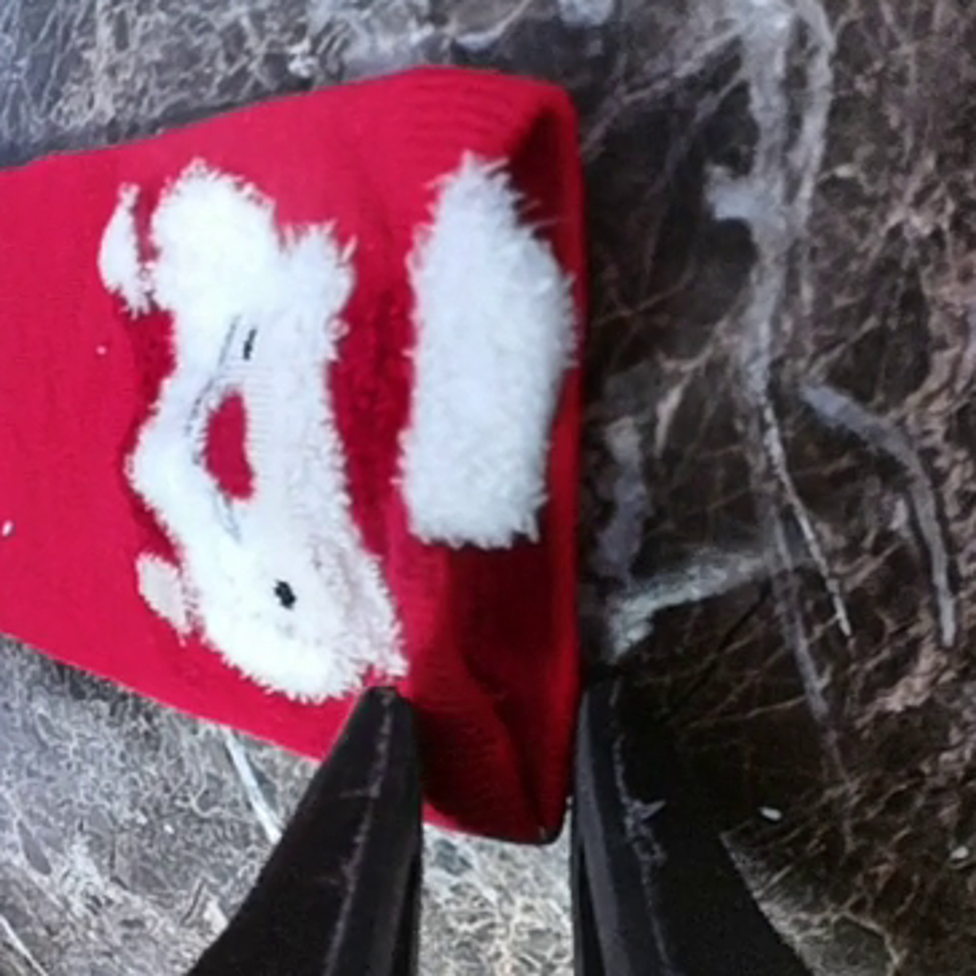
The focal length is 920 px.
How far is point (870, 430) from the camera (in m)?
0.07
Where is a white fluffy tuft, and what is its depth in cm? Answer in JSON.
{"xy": [494, 296], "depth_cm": 8.4}
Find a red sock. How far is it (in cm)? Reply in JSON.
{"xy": [218, 390], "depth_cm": 10.7}
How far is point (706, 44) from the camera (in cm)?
7.2
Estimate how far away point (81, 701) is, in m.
0.16
